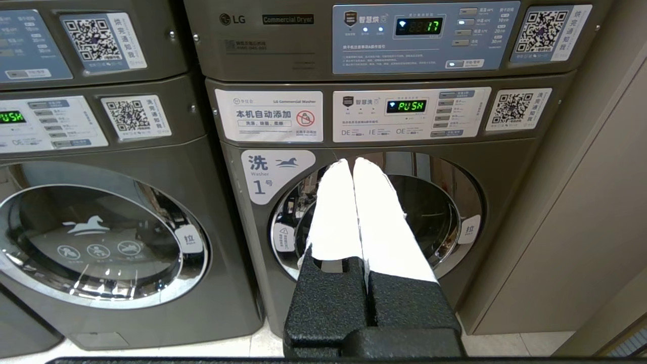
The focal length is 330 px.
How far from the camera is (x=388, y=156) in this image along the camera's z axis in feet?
2.152

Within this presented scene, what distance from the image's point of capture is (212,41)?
0.512 m

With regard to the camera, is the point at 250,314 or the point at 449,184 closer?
the point at 449,184

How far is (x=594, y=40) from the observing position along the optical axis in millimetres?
589

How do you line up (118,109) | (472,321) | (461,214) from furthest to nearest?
(472,321) → (461,214) → (118,109)

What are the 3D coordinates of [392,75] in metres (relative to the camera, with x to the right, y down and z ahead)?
(0.110, -0.174, 0.541)

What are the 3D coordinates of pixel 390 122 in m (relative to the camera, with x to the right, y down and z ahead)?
(0.119, -0.108, 0.601)

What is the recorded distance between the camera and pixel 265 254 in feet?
2.823

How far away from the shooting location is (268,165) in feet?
2.179

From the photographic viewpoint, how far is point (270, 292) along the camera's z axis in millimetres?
987

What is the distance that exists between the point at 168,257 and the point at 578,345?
91.1 cm

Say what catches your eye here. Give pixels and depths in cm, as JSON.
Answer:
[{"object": "beige wall", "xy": [581, 202], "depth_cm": 77.9}]

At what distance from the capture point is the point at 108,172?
672 millimetres

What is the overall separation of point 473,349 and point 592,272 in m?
0.462

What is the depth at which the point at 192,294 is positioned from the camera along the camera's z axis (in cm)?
97.2

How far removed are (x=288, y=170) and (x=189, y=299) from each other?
1.945 feet

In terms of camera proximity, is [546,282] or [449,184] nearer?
[449,184]

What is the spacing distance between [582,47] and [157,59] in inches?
27.76
